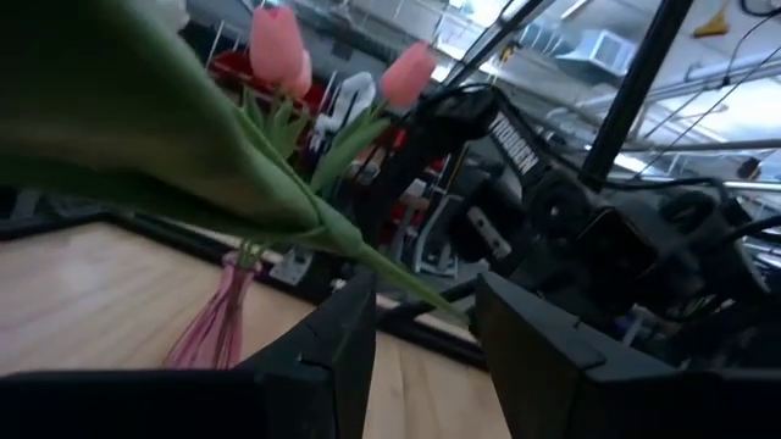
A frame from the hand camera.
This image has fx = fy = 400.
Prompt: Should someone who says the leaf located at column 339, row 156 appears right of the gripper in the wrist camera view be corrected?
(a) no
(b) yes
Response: b

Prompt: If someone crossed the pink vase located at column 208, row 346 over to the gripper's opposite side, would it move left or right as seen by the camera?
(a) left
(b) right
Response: b

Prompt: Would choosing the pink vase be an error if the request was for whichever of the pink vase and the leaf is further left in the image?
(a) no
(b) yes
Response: a

